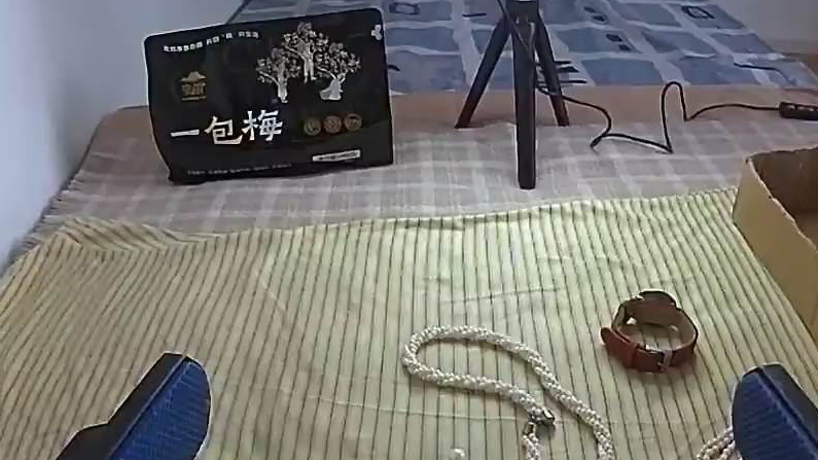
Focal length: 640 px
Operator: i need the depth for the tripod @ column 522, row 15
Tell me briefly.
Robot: Looks like 58.4 centimeters.
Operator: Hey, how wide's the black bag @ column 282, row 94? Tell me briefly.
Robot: Around 14.6 centimeters across.
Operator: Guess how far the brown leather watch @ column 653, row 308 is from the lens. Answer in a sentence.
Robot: I'd estimate 42.0 centimeters.
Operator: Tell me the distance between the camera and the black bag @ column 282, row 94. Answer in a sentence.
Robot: It's 58.1 centimeters away.
